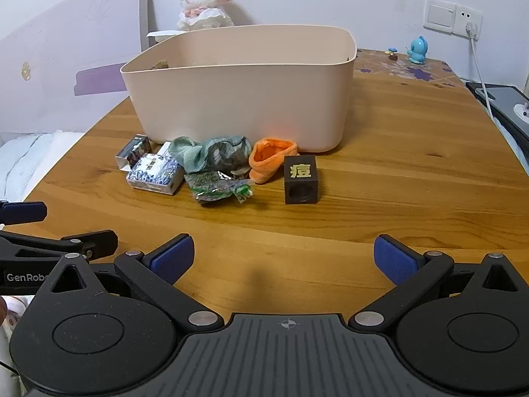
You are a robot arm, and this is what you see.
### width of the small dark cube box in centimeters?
The span of the small dark cube box from edge to edge is 3.2cm.

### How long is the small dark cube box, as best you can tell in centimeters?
The longest measurement of the small dark cube box is around 4.9cm.

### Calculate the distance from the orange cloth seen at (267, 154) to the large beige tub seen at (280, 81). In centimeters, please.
The vector from the orange cloth seen at (267, 154) to the large beige tub seen at (280, 81) has a length of 8.7cm.

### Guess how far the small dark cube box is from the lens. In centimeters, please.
The camera is separated from the small dark cube box by 26.8cm.

